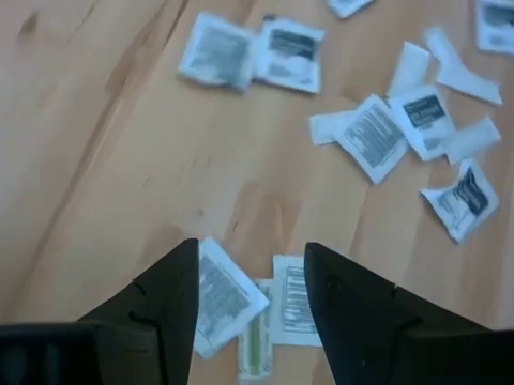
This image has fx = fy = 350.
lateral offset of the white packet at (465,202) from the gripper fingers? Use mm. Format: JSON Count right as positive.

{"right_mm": 175}

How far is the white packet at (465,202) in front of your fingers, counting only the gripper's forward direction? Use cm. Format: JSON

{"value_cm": 15.1}

